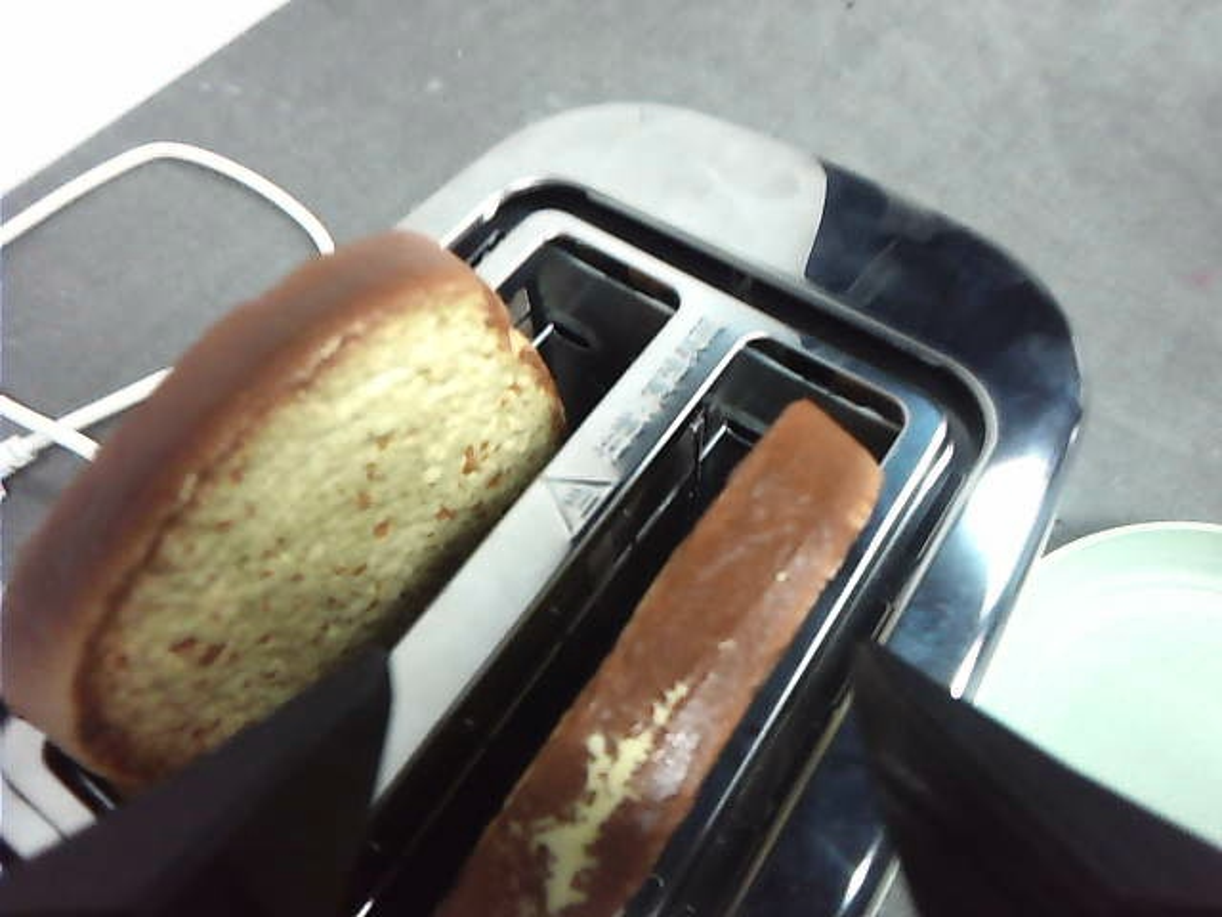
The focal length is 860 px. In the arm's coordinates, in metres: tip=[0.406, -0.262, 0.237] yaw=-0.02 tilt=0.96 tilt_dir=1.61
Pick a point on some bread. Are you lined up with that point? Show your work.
Bread: at (277, 511)
Where the gripper would land if it went straight down: (632, 667)
Gap right in the image ≈ -0.055 m
Gap up in the image ≈ 0.026 m
Image right, in the arm's axes = (cos(yaw), sin(yaw)) = (cos(-0.02), sin(-0.02)) = (1.000, -0.020)
Image up, in the arm's axes = (-sin(yaw), cos(yaw)) = (0.020, 1.000)
Move = gap right × image right + gap up × image up = -0.055 × (1.000, -0.020) + 0.026 × (0.020, 1.000) = (-0.054, 0.027) m
New position = tip + move = (0.406, -0.262) + (-0.054, 0.027) = (0.352, -0.235) m
Length of the move = √((-0.054)² + 0.027²) = 0.060 m
Lined up (within 0.02 m)? 0.060 ≥ 0.02, so no
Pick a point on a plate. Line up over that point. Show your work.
Plate: at (1104, 667)
Where the gripper would land if it went straight down: (632, 667)
Gap right in the image ≈ 0.161 m
Gap up in the image ≈ 0.073 m
Image right, in the arm's axes = (cos(yaw), sin(yaw)) = (cos(-0.02), sin(-0.02)) = (1.000, -0.020)
Image up, in the arm's axes = (-sin(yaw), cos(yaw)) = (0.020, 1.000)
Move = gap right × image right + gap up × image up = 0.161 × (1.000, -0.020) + 0.073 × (0.020, 1.000) = (0.162, 0.070) m
New position = tip + move = (0.406, -0.262) + (0.162, 0.070) = (0.568, -0.192) m
Length of the move = √(0.162² + 0.070²) = 0.176 m
Lined up to begin with (within 0.02 m)? 0.176 ≥ 0.02, so no
